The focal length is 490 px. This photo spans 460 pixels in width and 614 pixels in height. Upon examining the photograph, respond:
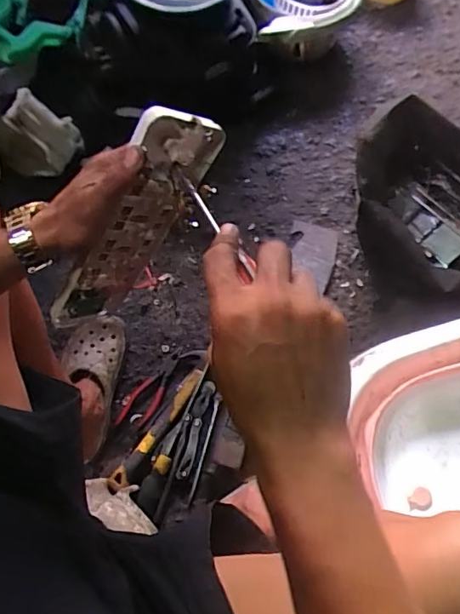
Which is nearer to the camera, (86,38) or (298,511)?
(298,511)

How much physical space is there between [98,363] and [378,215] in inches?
21.62

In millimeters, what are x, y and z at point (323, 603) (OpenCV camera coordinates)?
(45, 143, 238)

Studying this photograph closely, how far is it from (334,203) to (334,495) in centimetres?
84.8

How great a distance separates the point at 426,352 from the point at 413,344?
0.93 inches

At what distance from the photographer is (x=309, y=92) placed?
113.7cm

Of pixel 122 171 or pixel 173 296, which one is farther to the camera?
pixel 173 296

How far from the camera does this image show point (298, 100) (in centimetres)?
113.8

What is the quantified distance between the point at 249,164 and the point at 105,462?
0.66 metres

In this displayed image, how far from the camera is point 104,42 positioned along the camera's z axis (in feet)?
3.35

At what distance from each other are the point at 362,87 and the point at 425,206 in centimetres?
39.4

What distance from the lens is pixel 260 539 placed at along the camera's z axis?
0.58 metres

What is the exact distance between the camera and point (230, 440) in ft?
2.66

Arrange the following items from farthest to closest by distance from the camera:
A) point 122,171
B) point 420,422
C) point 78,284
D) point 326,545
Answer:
point 420,422 → point 78,284 → point 122,171 → point 326,545

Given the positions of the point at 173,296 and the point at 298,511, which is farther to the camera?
the point at 173,296

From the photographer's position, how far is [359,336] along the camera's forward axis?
94.1 cm

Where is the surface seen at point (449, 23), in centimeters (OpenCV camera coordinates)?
(51.4, -66.4, 111.8)

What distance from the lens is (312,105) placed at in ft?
3.68

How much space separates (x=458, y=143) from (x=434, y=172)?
83 millimetres

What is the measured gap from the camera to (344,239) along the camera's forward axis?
100.6 cm

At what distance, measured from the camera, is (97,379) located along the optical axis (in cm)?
81.9

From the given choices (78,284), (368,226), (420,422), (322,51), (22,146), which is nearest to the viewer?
(78,284)

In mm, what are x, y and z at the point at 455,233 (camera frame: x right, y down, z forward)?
(416, -135, 888)
